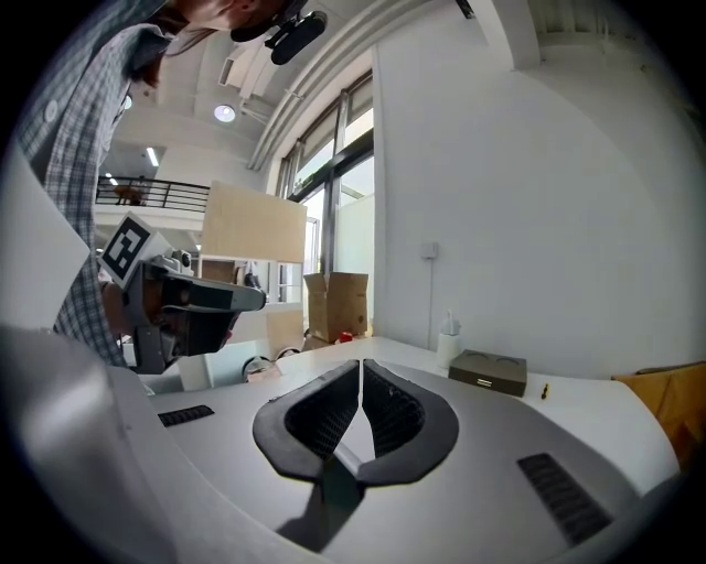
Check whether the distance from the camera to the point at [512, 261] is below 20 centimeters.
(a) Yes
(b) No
b

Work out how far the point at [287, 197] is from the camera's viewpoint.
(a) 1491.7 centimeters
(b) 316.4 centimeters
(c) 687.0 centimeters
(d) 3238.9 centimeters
b

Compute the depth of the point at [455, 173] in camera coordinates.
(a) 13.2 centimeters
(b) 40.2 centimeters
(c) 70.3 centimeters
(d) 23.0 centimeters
c

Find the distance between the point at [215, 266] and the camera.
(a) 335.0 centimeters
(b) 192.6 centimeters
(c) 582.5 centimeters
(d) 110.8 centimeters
a

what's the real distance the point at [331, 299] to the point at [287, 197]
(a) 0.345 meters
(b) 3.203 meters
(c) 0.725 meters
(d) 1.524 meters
b

